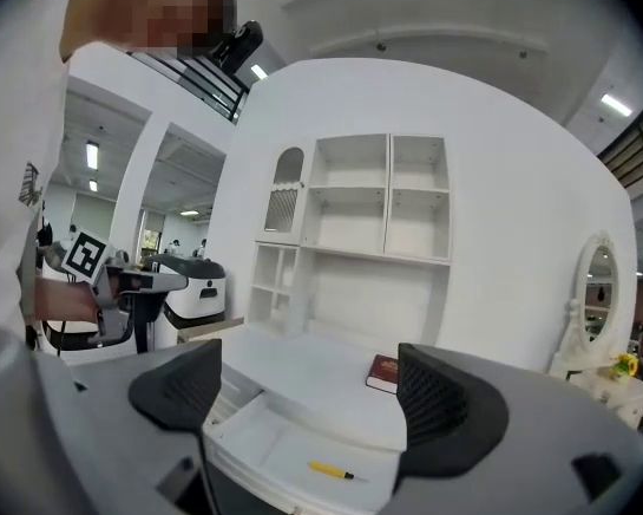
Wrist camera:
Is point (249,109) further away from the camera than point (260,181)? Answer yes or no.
Yes
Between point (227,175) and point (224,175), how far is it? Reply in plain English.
It comes to 0.06 m.
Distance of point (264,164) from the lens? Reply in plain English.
1.48 m, roughly.
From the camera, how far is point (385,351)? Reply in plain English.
About 0.92 m.
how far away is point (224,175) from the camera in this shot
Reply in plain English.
The camera is 1.77 m from point (224,175).
